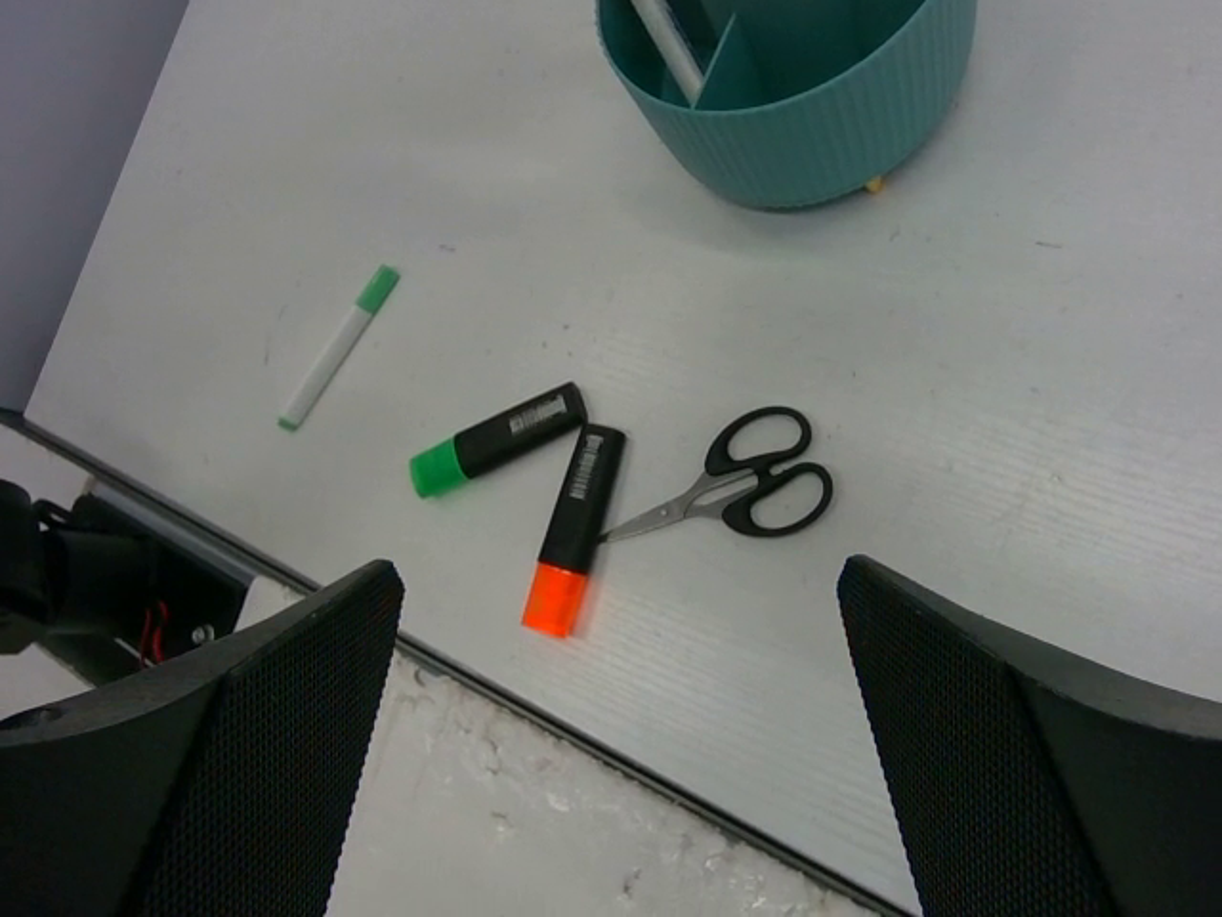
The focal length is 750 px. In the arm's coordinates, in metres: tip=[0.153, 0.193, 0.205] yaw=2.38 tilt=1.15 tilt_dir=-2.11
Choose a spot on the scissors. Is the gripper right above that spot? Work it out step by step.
Scissors: pixel (722, 469)
Where the gripper would land: (823, 604)
Error right in the picture ≈ -0.042 m
Error up in the picture ≈ 0.062 m
Picture right, in the arm's axes = (cos(yaw), sin(yaw)) = (cos(2.38), sin(2.38)) = (-0.724, 0.690)
Picture up, in the arm's axes = (-sin(yaw), cos(yaw)) = (-0.690, -0.724)
Move = error right · picture right + error up · picture up = -0.042 · (-0.724, 0.690) + 0.062 · (-0.690, -0.724) = (-0.012, -0.074) m
New position = tip + move = (0.153, 0.193) + (-0.012, -0.074) = (0.141, 0.119) m
Length of the move = √((-0.012)² + (-0.074)²) = 0.075 m
Lined up (within 0.02 m)? 0.075 ≥ 0.02, so no
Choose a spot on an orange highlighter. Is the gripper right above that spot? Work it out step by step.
Orange highlighter: pixel (569, 543)
Where the gripper would land: (823, 604)
Error right in the picture ≈ -0.116 m
Error up in the picture ≈ 0.030 m
Picture right, in the arm's axes = (cos(yaw), sin(yaw)) = (cos(2.38), sin(2.38)) = (-0.724, 0.690)
Picture up, in the arm's axes = (-sin(yaw), cos(yaw)) = (-0.690, -0.724)
Move = error right · picture right + error up · picture up = -0.116 · (-0.724, 0.690) + 0.030 · (-0.690, -0.724) = (0.063, -0.102) m
New position = tip + move = (0.153, 0.193) + (0.063, -0.102) = (0.216, 0.091) m
Length of the move = √(0.063² + (-0.102)²) = 0.120 m
Lined up (within 0.02 m)? 0.120 ≥ 0.02, so no
